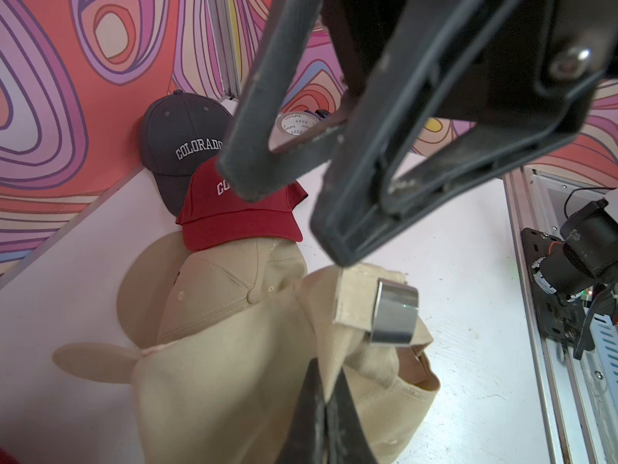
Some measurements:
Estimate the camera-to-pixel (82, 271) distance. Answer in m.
approx. 0.389 m
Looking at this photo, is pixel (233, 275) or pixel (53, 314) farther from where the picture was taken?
pixel (53, 314)
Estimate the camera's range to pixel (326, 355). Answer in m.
approx. 0.090 m
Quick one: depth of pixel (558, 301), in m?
approx. 0.381 m
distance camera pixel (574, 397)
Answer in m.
approx. 0.317 m
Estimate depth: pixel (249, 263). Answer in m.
approx. 0.297 m
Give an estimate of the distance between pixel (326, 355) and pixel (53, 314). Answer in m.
approx. 0.427 m
